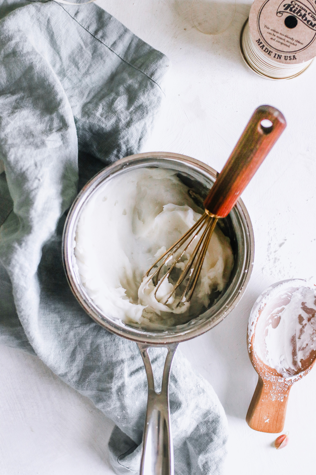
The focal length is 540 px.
- range to the spool of cream ribbon at (265, 61): 57 cm.
- camera range to the red wooden handle at (245, 159): 41 cm.
- nearest pick (the saucepan rim at (197, 321), the whisk at (221, 198)): The whisk.
- the surface at (103, 129) distance from lens: 53 cm.
- the surface at (101, 58) camera range: 55 cm.
- camera-to-surface at (12, 53) distance: 52 cm.
- sensor-to-surface at (220, 45) distance: 60 cm.
